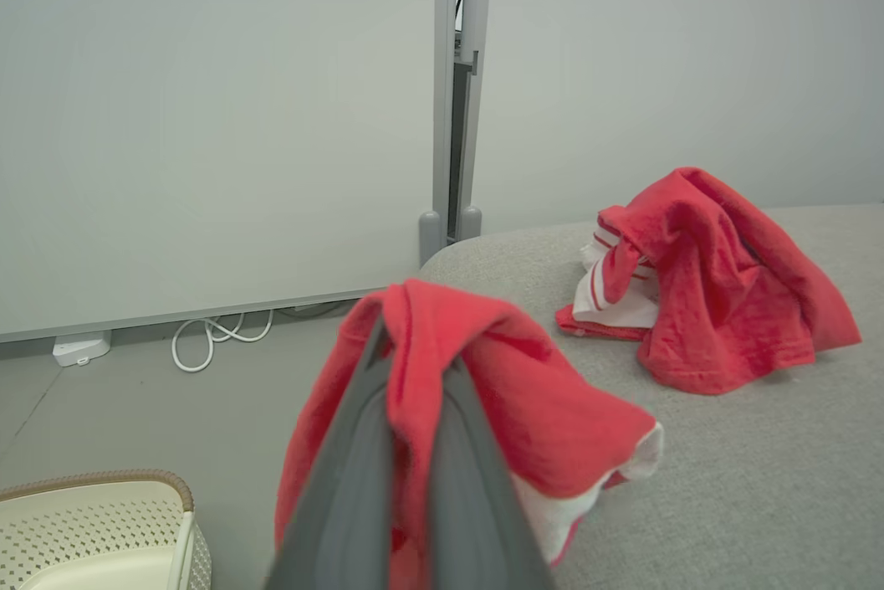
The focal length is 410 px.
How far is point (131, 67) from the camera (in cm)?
52.5
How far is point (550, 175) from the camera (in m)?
0.72
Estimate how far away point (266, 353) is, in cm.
78.6
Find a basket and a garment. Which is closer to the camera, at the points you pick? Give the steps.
Basket: pixel (88, 532), depth ≈ 46.5 cm
Garment: pixel (753, 308), depth ≈ 24.6 cm
Depths: 24.6 < 46.5
Closer to the camera: garment
